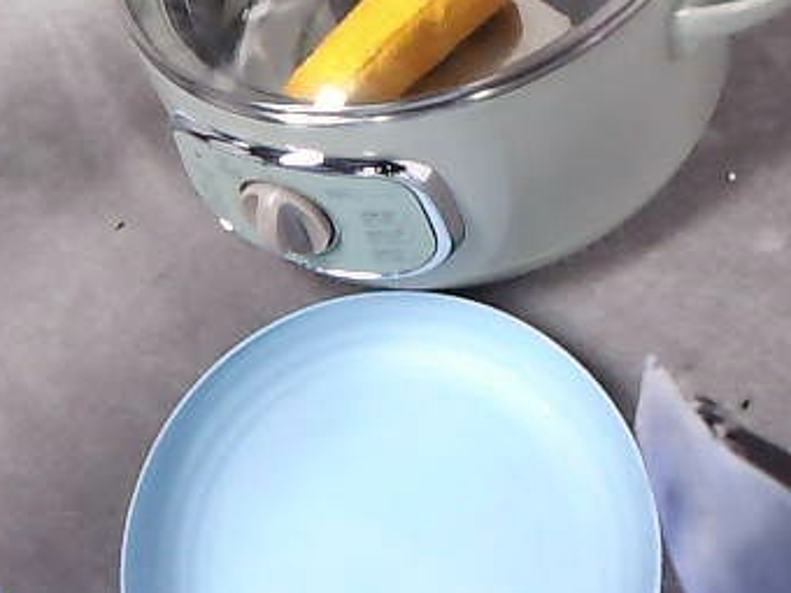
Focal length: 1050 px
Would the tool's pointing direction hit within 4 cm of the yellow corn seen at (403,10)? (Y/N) N
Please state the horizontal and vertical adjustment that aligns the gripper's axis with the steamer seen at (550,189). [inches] 3.8 to the right, 2.4 down
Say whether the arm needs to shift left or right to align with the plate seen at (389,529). right
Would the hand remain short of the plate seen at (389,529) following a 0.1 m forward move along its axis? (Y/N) Y
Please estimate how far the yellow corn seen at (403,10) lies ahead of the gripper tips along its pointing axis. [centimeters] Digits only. 32.9
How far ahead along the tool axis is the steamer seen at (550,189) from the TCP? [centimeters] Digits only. 24.8
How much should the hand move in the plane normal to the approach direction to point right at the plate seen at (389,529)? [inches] 1.6 to the right, 7.4 down
